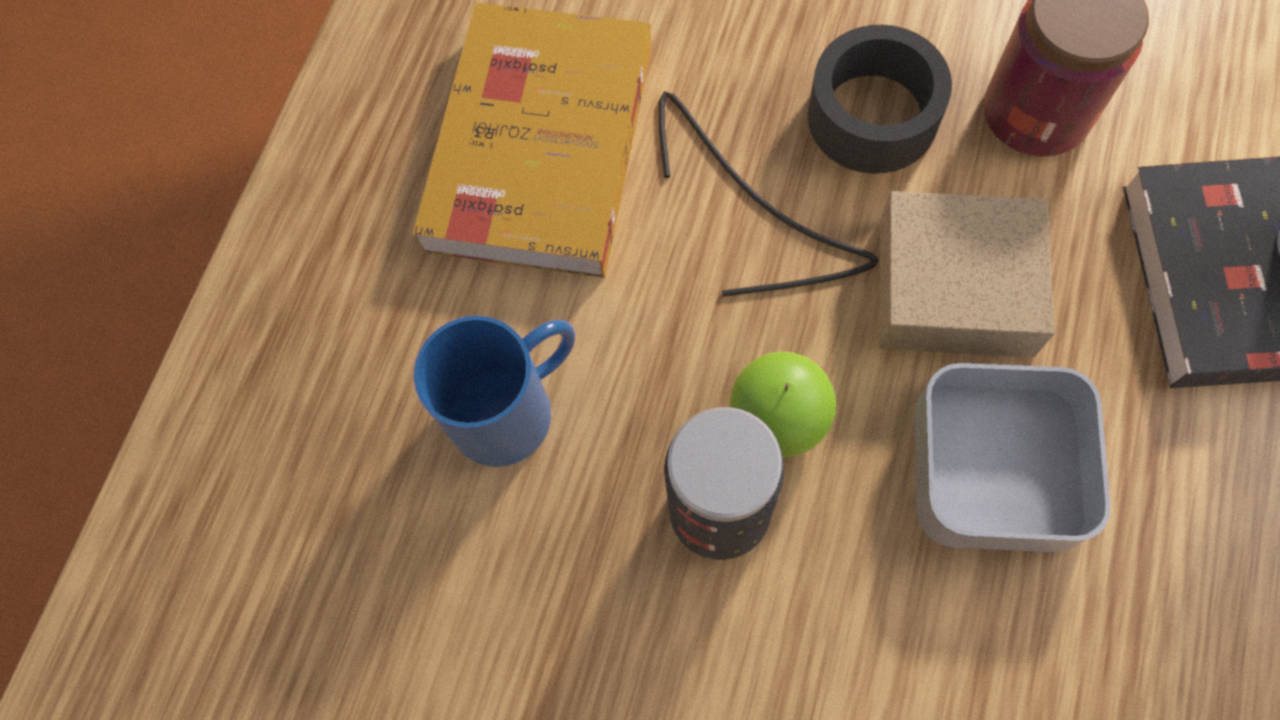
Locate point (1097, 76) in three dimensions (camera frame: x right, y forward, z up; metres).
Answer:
(0.311, 0.727, 0.193)

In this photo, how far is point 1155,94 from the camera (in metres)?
0.84

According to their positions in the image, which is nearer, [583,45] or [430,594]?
[430,594]

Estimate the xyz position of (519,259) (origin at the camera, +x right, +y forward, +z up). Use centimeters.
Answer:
(-9.1, 81.1, 7.6)

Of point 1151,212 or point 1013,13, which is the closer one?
point 1151,212

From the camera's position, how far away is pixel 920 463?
2.406ft

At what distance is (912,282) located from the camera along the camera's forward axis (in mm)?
746

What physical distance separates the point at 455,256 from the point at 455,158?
2.93 inches

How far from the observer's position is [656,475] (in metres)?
0.76

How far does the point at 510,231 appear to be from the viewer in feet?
2.60

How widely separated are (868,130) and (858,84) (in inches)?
3.41

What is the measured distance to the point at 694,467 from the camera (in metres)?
0.62

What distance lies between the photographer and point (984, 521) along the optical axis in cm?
73.2

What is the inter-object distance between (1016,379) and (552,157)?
1.228 feet

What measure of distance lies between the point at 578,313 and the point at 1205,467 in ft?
1.49

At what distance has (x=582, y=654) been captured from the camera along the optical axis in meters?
0.72

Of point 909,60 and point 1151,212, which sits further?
point 909,60

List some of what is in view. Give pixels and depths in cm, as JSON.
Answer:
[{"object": "tray", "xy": [1010, 458], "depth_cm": 74.6}]
